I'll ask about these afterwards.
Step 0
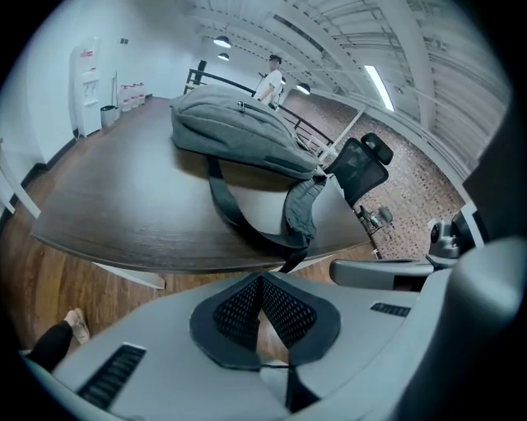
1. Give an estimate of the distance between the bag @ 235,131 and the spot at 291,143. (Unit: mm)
136
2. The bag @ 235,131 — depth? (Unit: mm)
199
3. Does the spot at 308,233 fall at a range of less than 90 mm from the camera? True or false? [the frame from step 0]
False.
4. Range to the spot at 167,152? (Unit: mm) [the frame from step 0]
182
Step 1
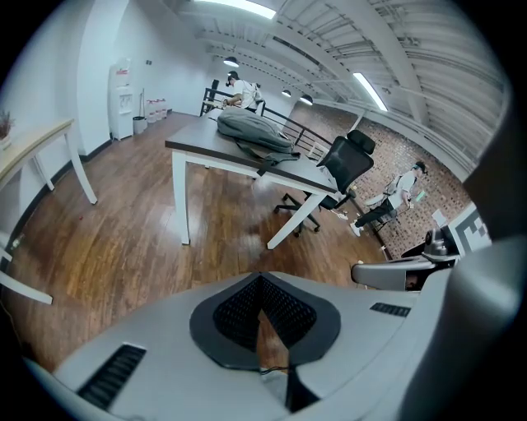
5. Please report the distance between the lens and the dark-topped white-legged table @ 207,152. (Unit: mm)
380
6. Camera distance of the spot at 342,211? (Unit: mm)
2428
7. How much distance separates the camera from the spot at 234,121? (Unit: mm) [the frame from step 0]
192
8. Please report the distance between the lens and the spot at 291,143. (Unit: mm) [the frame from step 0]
266
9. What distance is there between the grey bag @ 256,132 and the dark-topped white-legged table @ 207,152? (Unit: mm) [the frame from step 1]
280
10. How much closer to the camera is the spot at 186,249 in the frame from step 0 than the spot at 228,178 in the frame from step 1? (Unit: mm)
1450
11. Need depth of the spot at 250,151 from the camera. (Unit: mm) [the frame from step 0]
228
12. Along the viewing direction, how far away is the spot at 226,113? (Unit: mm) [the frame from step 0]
186
